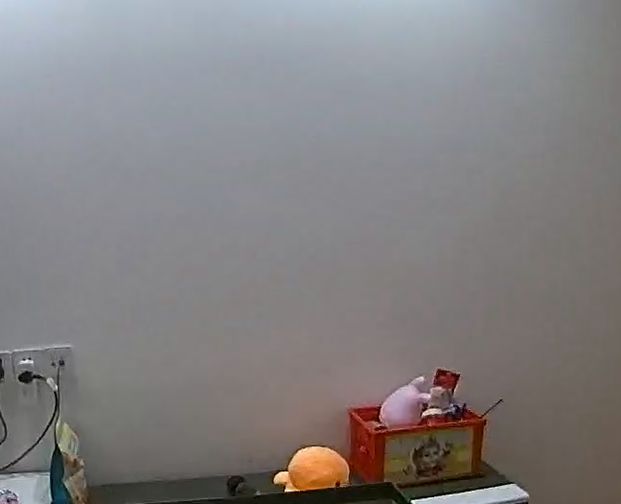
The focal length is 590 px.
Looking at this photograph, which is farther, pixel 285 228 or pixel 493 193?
pixel 493 193

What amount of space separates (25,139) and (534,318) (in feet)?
4.990

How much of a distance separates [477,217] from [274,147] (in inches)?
24.04

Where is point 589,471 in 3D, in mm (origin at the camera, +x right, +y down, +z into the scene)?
(1005, 688, 1794)

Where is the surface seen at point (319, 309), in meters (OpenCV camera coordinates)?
(0.024, 0.151, 1.554)

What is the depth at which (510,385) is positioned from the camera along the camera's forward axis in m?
1.702

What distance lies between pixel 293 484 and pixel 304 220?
26.17 inches

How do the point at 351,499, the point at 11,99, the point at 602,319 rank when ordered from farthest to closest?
the point at 602,319
the point at 11,99
the point at 351,499

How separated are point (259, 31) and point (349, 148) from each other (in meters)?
0.396

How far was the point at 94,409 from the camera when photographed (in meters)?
1.407

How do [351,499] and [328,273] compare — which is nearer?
[351,499]

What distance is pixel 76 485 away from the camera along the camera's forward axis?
4.067ft

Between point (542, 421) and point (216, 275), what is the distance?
111.6 cm

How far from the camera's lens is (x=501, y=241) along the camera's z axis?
1693 millimetres

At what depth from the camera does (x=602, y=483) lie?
5.946 feet

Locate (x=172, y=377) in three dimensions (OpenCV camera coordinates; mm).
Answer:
(-351, 318, 1458)

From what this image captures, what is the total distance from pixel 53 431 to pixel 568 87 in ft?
6.151

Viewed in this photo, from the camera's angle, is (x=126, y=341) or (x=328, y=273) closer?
(x=126, y=341)

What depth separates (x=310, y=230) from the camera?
155.0cm

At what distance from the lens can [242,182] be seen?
151.0 cm

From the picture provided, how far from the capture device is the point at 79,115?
141.3 centimetres

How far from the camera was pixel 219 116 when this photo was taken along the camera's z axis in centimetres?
149.9

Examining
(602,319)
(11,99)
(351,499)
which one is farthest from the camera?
(602,319)
